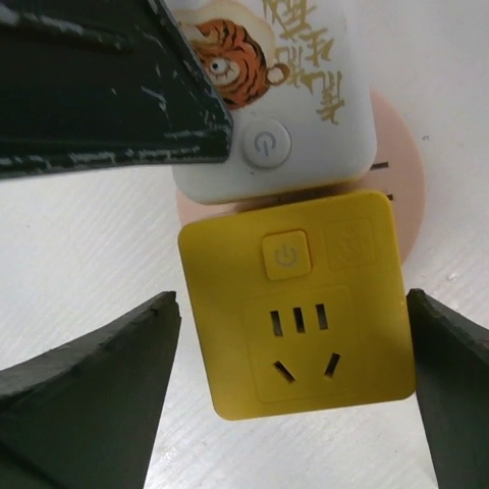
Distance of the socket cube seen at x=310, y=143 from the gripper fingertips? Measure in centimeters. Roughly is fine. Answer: approx. 6 centimeters
